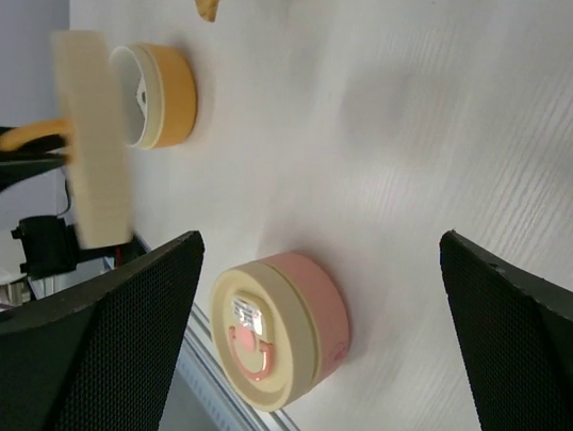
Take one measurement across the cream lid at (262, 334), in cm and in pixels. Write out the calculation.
Actual size ~ 10.7 cm
Edge pixels: (239, 267), (286, 403)
Apparent size = sqrt((286 - 239)**2 + (403 - 267)**2) = 144 px
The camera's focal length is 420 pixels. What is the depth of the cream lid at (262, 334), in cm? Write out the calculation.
Depth = focal length * actual size / apparent size = 420 * 10.7 / 144 = 31.2 cm
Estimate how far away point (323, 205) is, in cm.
34.7
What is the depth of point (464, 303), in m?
0.12
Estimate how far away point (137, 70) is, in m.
0.47
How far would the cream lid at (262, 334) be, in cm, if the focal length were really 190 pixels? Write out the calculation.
Depth = focal length * actual size / apparent size = 190 * 10.7 / 144 = 14.1 cm
